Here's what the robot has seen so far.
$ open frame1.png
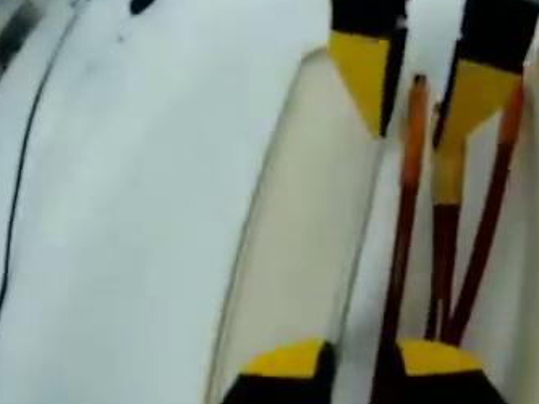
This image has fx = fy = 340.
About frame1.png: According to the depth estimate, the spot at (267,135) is 17.7 cm from the camera.
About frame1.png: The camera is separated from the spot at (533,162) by 11.6 cm.
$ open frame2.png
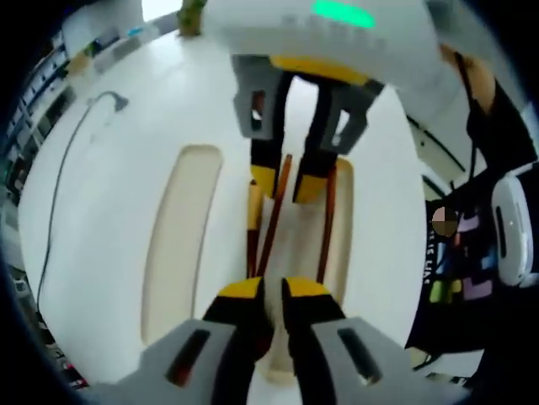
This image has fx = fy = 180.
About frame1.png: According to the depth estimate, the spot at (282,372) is 8.6 cm from the camera.
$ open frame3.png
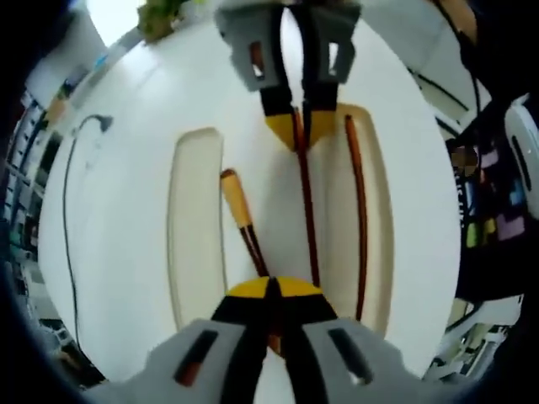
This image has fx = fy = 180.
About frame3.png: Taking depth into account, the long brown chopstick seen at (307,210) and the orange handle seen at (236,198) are 5.9 cm apart.
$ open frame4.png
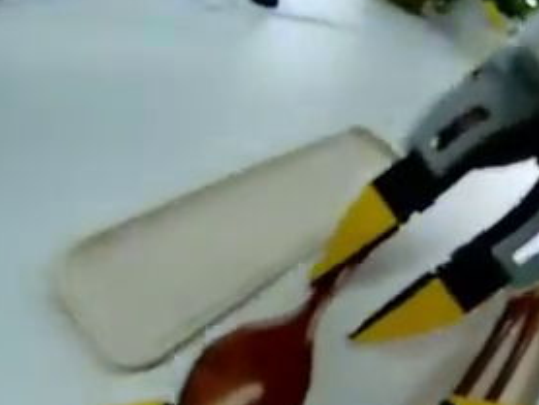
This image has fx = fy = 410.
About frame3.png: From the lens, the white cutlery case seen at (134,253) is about 13.8 cm away.
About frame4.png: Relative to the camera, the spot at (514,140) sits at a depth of 14.5 cm.
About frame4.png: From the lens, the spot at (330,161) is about 25.8 cm away.
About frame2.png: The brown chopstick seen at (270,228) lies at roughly 16.4 cm from the camera.
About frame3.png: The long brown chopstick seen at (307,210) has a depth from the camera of 14.1 cm.
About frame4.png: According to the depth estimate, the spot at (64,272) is 14.0 cm from the camera.
